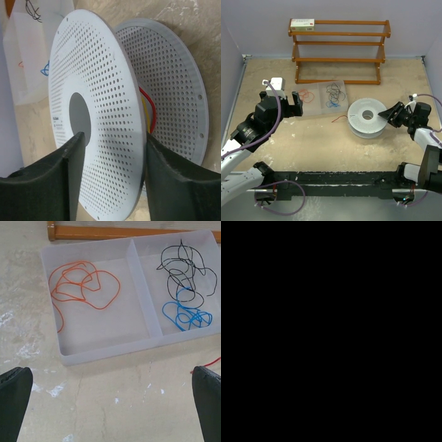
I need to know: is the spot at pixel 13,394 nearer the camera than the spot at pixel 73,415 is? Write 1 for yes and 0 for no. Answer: 1
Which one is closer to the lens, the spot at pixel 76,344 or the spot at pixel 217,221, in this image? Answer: The spot at pixel 76,344 is closer.
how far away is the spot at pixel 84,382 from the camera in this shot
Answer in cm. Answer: Around 39.8 centimeters.
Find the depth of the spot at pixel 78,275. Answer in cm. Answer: That's 44.8 centimeters.
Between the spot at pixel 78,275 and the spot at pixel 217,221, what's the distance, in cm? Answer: They're about 31.6 centimeters apart.
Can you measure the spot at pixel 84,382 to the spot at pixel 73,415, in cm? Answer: About 4.7 centimeters apart.
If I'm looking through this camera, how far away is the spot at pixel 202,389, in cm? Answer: 12.7 centimeters, roughly.
